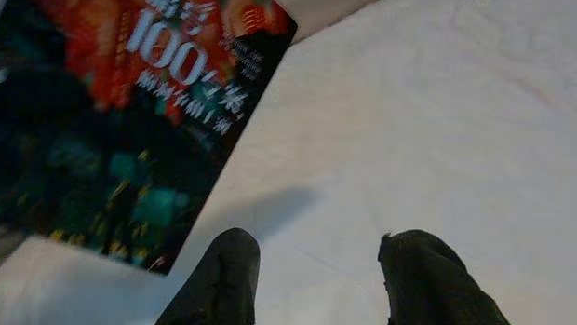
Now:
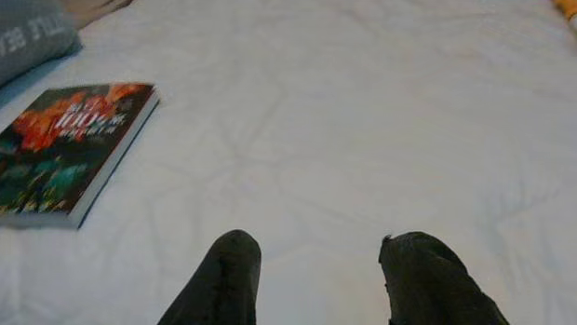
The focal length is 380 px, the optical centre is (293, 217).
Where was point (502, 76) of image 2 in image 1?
out of view
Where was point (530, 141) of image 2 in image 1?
out of view
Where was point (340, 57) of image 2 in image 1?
[511, 139]
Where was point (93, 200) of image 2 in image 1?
hidden
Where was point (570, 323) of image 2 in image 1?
out of view
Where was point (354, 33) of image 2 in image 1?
[527, 111]
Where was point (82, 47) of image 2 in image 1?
hidden
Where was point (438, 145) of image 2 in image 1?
out of view
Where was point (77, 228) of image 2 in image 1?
hidden
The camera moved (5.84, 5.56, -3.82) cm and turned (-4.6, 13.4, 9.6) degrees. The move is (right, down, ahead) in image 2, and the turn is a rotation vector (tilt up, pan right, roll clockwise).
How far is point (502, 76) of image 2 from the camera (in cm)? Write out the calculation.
Match in image 1: out of view, so can't triangulate
Estimated depth ≈ 42.4 cm
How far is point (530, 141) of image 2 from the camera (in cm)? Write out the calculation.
Match in image 1: out of view, so can't triangulate
Estimated depth ≈ 34.4 cm
